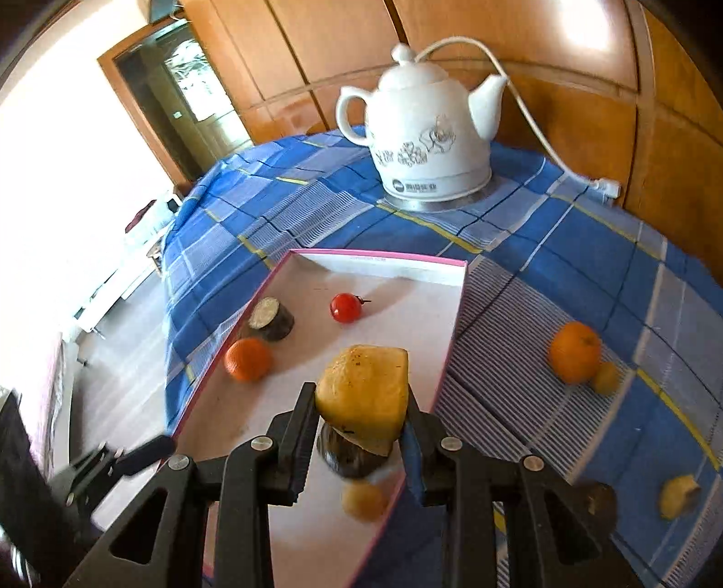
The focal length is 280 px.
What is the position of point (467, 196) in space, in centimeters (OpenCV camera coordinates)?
(12.6, -11.8, 30.4)

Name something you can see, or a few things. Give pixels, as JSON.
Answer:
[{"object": "pink-rimmed tray", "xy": [454, 312]}, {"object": "small yellow fruit", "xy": [606, 377]}]

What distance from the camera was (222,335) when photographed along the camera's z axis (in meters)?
0.267

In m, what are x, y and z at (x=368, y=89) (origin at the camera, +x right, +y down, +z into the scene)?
(0.017, -0.454, 0.501)

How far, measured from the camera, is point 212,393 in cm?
22.2

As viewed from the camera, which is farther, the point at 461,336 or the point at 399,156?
the point at 399,156

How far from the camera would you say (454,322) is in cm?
17.9

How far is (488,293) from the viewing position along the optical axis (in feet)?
0.724

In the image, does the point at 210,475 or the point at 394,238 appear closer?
the point at 210,475

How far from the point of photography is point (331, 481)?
0.158 m

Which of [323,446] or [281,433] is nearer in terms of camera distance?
[281,433]

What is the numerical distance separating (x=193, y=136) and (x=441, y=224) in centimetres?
437.4

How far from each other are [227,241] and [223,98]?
13.888 ft

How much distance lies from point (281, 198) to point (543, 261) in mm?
437

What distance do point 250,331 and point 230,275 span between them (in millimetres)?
111

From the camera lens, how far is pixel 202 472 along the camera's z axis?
61mm

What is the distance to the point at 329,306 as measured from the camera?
0.864ft

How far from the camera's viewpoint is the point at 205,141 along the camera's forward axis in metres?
3.230
